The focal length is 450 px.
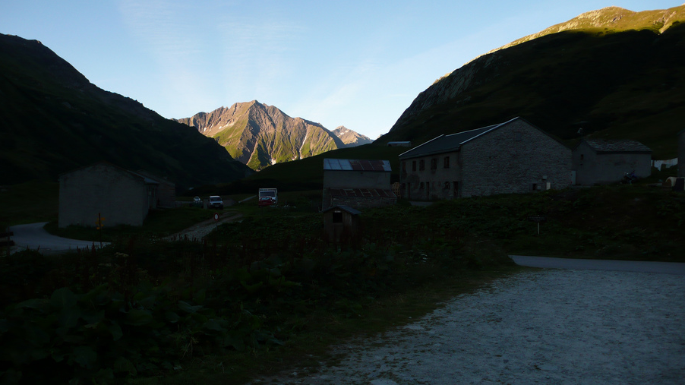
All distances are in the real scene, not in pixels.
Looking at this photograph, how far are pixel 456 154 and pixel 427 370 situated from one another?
46.8m

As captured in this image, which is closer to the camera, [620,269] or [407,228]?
[620,269]

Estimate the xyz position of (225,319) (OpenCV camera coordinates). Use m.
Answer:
(-1.86, 2.01, 7.06)

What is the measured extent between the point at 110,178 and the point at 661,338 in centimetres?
4587

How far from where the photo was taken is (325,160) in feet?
165

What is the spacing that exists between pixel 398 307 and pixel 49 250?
42.4 ft

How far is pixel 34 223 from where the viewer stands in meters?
49.4

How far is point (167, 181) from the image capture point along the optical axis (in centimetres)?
6600

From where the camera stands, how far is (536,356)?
21.1ft

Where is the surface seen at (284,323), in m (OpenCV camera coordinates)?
(-1.01, 2.26, 7.74)

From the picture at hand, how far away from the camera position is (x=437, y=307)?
9756mm

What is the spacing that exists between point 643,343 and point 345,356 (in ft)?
14.9

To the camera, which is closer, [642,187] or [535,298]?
[535,298]

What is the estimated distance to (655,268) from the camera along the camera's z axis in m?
16.6

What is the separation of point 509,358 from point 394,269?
609 cm

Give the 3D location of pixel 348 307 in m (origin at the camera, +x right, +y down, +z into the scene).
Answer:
(0.12, 2.29, 8.94)

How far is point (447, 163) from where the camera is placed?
5250 centimetres

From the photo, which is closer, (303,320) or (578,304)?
(303,320)

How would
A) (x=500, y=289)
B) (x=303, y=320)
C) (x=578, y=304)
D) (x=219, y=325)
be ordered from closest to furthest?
(x=219, y=325)
(x=303, y=320)
(x=578, y=304)
(x=500, y=289)

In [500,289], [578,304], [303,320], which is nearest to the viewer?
[303,320]

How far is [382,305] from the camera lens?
9708 mm

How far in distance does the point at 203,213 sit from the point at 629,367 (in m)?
47.1

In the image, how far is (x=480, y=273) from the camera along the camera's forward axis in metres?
15.0
